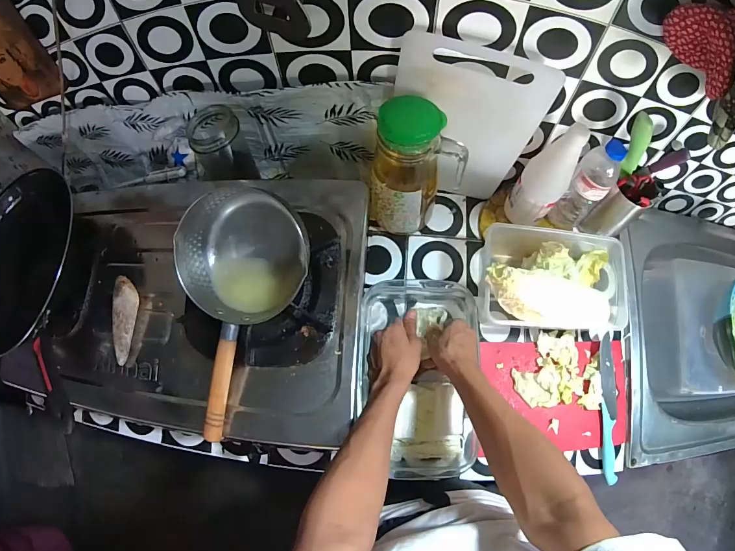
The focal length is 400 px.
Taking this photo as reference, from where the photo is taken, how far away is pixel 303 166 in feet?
2.29

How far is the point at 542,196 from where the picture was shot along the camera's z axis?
0.56 meters

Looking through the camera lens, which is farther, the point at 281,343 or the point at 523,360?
the point at 523,360

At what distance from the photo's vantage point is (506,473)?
13.94 inches

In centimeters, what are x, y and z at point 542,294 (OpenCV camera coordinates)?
(24.4, 2.5, 52.0)

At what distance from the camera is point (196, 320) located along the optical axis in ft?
1.68

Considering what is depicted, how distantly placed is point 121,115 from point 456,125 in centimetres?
54.3

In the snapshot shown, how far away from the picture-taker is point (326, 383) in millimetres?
494

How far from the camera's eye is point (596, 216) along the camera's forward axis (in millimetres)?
605

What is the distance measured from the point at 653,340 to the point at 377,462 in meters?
0.56

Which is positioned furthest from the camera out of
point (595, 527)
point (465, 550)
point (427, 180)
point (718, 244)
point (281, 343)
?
point (718, 244)

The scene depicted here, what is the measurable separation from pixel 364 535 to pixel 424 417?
25.3 cm

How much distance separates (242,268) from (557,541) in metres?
0.48

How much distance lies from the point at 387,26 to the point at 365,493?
1.695ft

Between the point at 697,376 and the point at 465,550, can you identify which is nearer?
the point at 465,550

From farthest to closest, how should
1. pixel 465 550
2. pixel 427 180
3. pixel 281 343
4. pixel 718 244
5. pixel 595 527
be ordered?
1. pixel 718 244
2. pixel 427 180
3. pixel 281 343
4. pixel 465 550
5. pixel 595 527

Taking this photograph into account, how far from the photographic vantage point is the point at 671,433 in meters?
0.53

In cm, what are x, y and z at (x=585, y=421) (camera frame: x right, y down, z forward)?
(35.3, 23.4, 54.8)

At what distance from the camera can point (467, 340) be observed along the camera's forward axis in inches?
20.96

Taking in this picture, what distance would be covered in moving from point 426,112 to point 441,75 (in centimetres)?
5.2

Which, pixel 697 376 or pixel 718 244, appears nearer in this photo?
pixel 697 376

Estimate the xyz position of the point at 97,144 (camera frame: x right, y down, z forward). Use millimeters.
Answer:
(-535, -265, 627)

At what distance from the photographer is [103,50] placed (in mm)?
417
